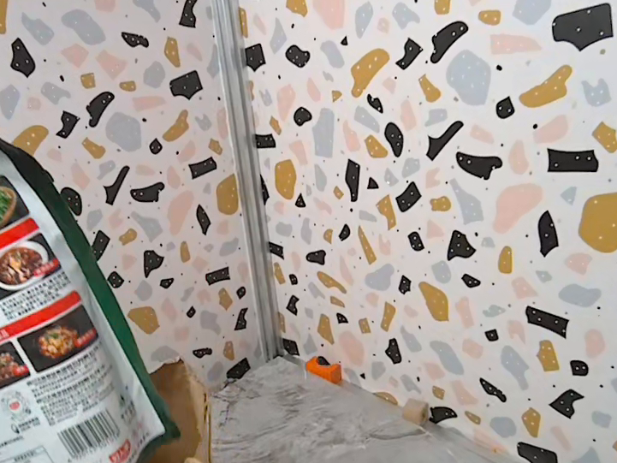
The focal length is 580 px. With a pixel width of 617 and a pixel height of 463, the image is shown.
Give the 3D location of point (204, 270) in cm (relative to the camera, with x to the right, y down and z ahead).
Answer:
(-18.6, 6.8, 100.7)

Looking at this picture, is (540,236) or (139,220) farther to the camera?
(139,220)

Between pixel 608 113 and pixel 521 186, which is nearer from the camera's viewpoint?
pixel 608 113

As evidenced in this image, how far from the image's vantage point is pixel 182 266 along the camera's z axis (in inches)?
38.45

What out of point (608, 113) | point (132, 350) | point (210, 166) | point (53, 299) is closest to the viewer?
point (53, 299)

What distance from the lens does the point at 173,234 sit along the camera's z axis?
0.958 m

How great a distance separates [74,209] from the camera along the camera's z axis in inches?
33.12

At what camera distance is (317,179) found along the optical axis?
93.9cm

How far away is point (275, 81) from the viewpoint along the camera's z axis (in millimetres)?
942

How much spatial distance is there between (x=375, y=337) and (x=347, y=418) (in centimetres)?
13.2

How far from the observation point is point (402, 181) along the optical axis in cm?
82.8

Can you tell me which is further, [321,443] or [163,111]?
[163,111]

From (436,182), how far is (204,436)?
481mm

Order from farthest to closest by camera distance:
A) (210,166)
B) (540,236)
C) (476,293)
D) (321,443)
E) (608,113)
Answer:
(210,166) → (321,443) → (476,293) → (540,236) → (608,113)

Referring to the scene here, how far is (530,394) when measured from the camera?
770mm

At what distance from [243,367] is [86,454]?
77.9cm

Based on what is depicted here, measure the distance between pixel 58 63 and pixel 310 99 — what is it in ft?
1.183

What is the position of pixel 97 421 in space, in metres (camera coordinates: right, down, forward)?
(-0.130, 0.109, 0.331)

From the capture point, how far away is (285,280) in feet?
3.479

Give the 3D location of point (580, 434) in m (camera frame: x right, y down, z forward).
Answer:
(0.342, 0.243, 0.734)

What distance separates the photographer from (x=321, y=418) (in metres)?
0.902

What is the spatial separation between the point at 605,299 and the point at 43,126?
0.744m

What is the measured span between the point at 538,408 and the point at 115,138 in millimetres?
699
